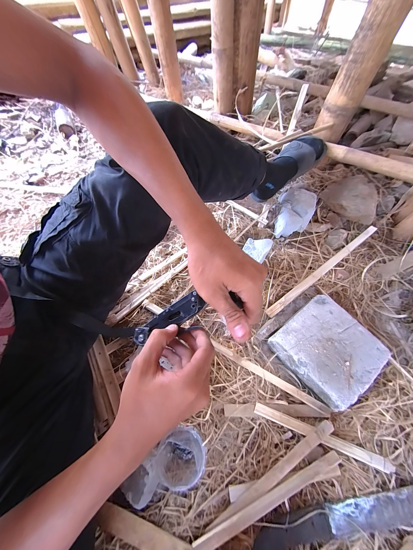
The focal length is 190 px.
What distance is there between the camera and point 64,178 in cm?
82.8

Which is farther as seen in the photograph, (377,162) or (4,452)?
(377,162)

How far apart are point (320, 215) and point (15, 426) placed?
3.155ft

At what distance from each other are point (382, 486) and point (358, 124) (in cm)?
152.2

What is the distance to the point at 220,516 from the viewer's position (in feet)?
1.094

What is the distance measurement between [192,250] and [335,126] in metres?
0.850

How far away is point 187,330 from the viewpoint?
0.252 metres

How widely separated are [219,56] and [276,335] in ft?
3.303

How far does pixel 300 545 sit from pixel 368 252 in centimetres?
75.3

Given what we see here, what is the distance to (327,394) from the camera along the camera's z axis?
1.355 ft

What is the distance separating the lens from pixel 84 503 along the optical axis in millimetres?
175

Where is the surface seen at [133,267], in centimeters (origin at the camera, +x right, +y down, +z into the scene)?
(-14.3, -1.5, 37.5)

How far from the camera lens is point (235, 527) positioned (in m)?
0.321

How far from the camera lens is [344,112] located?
2.125 ft

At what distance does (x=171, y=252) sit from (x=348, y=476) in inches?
26.01

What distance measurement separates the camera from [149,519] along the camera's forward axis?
1.125 ft

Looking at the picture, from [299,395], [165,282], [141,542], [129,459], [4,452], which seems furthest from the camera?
[165,282]

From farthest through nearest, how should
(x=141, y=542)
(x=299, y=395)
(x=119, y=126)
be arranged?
(x=299, y=395) > (x=141, y=542) > (x=119, y=126)

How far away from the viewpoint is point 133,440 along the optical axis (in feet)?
0.607

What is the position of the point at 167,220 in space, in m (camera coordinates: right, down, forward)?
(-0.076, -0.108, 0.375)

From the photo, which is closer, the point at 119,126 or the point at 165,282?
the point at 119,126

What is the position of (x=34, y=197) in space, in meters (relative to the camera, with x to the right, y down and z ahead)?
(-0.654, -0.294, 0.723)

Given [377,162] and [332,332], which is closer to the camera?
[332,332]
